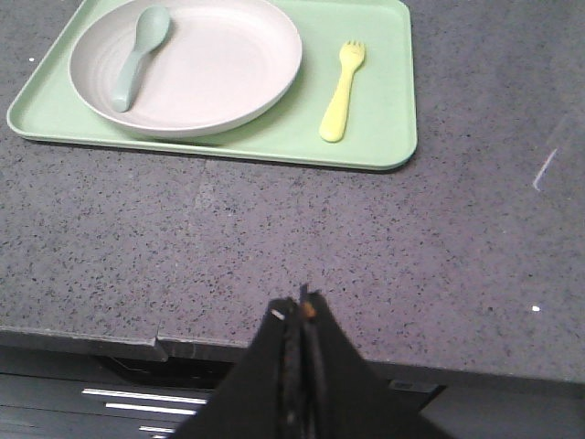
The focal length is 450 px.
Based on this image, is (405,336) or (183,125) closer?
(405,336)

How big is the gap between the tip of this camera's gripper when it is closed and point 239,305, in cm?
21.0

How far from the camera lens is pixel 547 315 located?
1.032 ft

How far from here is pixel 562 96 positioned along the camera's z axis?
444mm

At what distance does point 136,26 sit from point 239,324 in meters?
0.351

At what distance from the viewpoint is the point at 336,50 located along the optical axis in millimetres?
488

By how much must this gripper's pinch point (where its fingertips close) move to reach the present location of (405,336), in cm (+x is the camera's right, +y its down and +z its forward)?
(7.5, 5.4, 19.0)

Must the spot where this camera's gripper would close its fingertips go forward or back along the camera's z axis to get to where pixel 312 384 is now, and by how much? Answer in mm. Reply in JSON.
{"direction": "back", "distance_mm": 37}

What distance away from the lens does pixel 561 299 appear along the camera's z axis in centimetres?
32.1

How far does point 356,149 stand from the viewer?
402 millimetres

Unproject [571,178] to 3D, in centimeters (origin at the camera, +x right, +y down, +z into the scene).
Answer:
(23.8, -2.5, 38.4)

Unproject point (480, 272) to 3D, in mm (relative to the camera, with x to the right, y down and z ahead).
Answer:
(140, 47, 334)

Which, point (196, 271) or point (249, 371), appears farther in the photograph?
point (196, 271)

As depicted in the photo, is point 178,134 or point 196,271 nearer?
point 196,271

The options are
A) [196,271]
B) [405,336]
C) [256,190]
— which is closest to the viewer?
[405,336]

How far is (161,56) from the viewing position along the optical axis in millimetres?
481

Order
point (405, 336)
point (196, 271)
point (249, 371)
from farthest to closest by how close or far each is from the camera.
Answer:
1. point (196, 271)
2. point (405, 336)
3. point (249, 371)

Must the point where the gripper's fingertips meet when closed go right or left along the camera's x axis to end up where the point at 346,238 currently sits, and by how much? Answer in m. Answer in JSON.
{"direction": "right", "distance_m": 0.042}

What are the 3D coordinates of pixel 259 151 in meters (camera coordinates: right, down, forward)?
(-0.027, -0.052, 0.404)

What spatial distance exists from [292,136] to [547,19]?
0.347 metres

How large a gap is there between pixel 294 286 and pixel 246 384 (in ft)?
0.836

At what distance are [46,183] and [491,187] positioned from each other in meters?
0.376

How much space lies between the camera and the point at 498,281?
33.0 centimetres

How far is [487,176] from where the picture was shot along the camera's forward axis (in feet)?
1.267

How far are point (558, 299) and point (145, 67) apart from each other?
1.396 ft

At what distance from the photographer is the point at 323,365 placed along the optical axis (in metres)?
0.081

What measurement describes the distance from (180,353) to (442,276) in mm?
196
